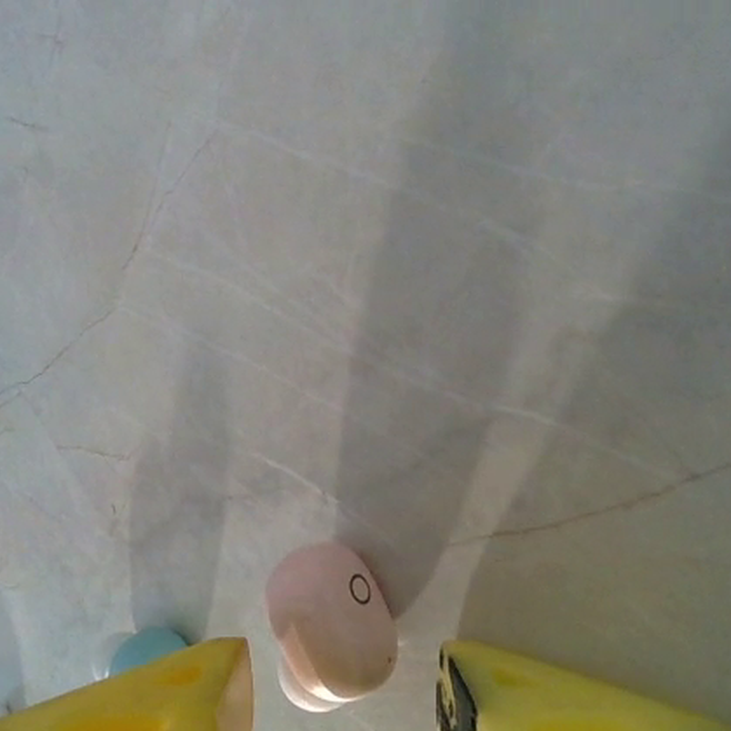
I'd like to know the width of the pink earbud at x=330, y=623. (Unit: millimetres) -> 17
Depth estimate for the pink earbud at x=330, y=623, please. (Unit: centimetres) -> 9.2
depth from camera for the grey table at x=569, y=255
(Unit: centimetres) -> 7.0
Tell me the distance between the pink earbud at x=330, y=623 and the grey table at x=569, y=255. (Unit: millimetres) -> 55
